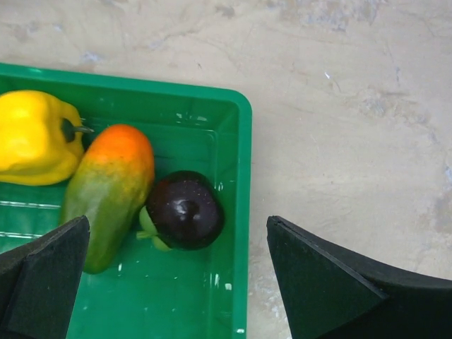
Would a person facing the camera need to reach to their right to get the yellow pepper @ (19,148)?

Yes

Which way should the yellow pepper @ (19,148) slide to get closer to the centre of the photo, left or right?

Right

